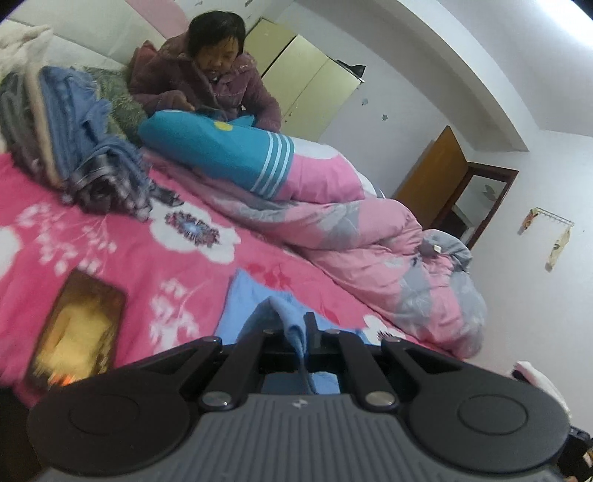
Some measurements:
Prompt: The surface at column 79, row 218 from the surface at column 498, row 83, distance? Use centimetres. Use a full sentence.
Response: The surface at column 498, row 83 lies at a distance from the surface at column 79, row 218 of about 292 centimetres.

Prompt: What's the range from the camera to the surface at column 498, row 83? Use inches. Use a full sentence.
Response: The z-distance from the camera to the surface at column 498, row 83 is 65 inches.

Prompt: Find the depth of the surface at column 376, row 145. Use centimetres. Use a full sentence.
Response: The surface at column 376, row 145 appears at a camera distance of 263 centimetres.

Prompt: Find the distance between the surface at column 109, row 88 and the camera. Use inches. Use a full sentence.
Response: The camera is separated from the surface at column 109, row 88 by 23 inches.

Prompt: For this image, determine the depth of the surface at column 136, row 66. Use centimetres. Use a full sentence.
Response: Relative to the camera, the surface at column 136, row 66 sits at a depth of 71 centimetres.

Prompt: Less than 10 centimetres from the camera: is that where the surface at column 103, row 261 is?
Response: no

